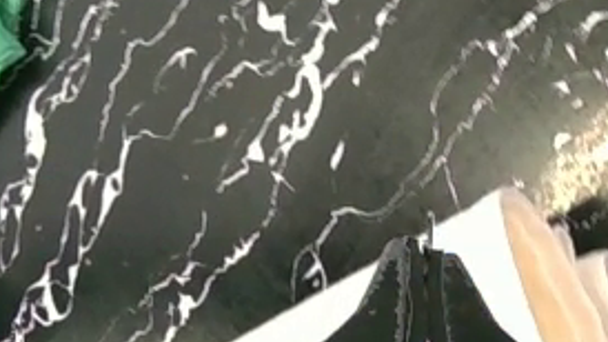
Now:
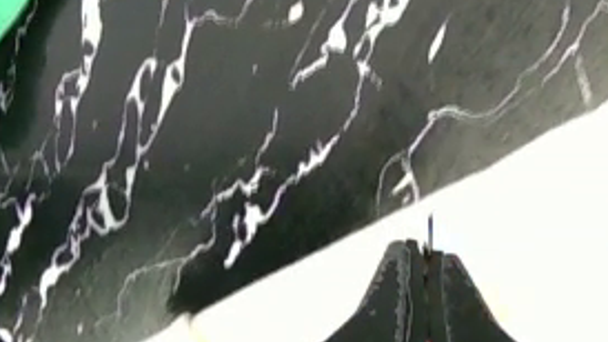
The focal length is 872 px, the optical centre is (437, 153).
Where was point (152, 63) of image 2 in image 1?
[92, 174]
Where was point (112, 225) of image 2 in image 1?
[55, 317]
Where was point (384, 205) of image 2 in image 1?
[298, 289]
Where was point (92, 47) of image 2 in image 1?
[35, 160]
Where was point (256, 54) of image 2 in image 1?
[186, 166]
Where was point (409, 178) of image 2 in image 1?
[318, 266]
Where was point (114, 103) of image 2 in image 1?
[57, 209]
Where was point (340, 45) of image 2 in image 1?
[258, 158]
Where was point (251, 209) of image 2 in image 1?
[184, 298]
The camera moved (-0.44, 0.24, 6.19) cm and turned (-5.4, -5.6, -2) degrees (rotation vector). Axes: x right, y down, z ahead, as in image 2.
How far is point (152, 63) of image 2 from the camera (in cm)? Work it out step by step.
Match in image 1: (92, 174)
Lens distortion: small
Corrected for the turn = (92, 174) rotated by (5.4, 5.6, 2) degrees = (187, 82)
Shift in x = 187 - 152 = 35 px
Pixels from centre = 187 - 437 = -250 px
Depth = (focal length * move right - pixels from centre * move ahead) / shift = (872 * (-0.44) - (-250) * 6.19) / 35 = (-383.68 - (-1547.5)) / 35 = 1163.82 / 35 = 33.3 cm
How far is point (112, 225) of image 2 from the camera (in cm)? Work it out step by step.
Match in image 1: (55, 317)
Lens distortion: small
Corrected for the turn = (55, 317) rotated by (5.4, 5.6, 2) degrees = (153, 217)
Shift in x = 153 - 112 = 41 px
Pixels from centre = 153 - 437 = -284 px
Depth = (focal length * move right - pixels from centre * move ahead) / shift = (872 * (-0.44) - (-284) * 6.19) / 41 = (-383.68 - (-1757.96)) / 41 = 1374.28 / 41 = 33.5 cm
